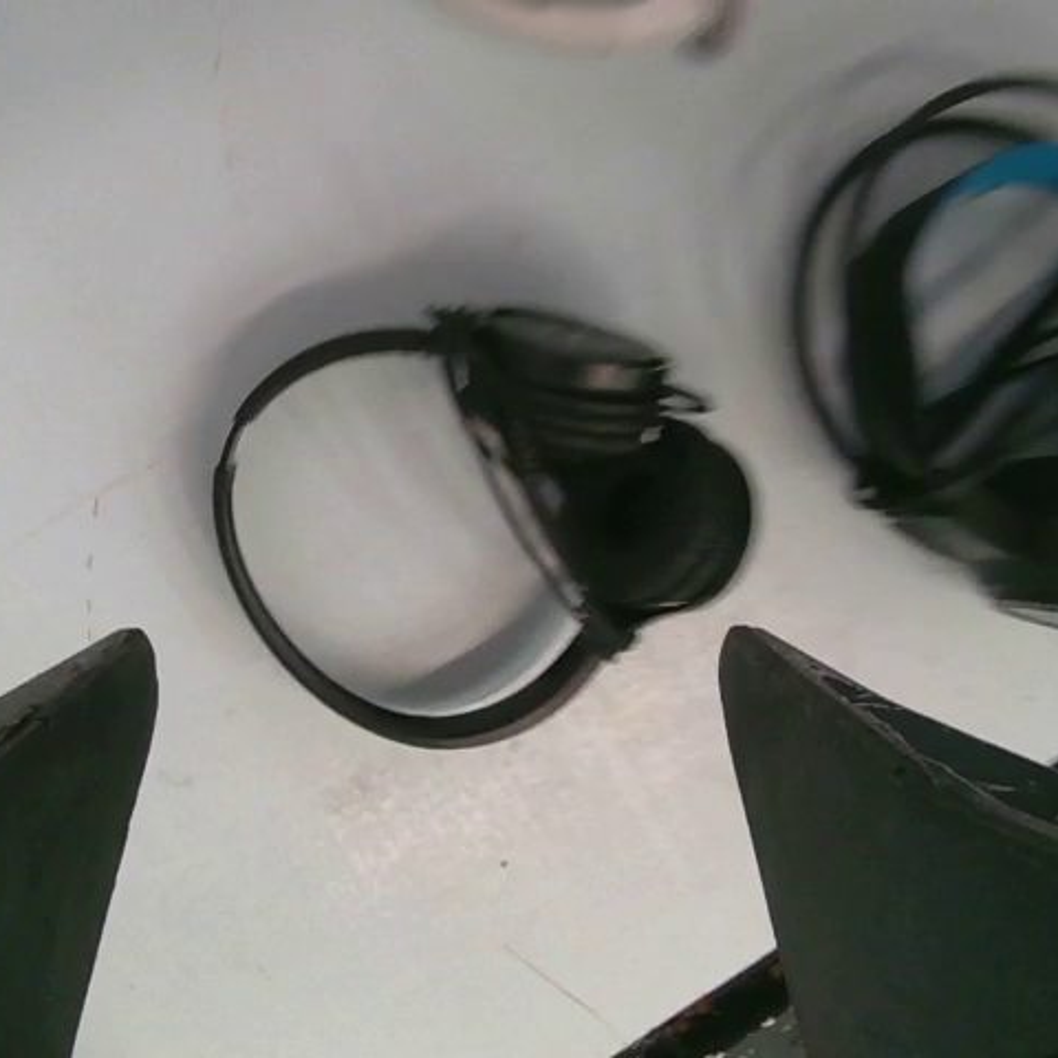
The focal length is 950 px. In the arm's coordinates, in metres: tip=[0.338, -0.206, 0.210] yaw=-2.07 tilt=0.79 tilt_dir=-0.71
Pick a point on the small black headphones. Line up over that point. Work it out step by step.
Small black headphones: at (624, 494)
Going straight down, the gripper lands at: (327, 517)
Gap right in the image ≈ 0.094 m
Gap up in the image ≈ 0.011 m
Image right, in the arm's axes = (cos(yaw), sin(yaw)) = (cos(-2.07), sin(-2.07)) = (-0.479, -0.878)
Image up, in the arm's axes = (-sin(yaw), cos(yaw)) = (0.878, -0.479)
Move = gap right × image right + gap up × image up = 0.094 × (-0.479, -0.878) + 0.011 × (0.878, -0.479) = (-0.035, -0.088) m
Goal = tip + move = (0.338, -0.206) + (-0.035, -0.088) = (0.303, -0.294) m
Distance to move = √((-0.035)² + (-0.088)²) = 0.095 m
Lined up before the move (within 0.02 m)? 0.095 ≥ 0.02, so no
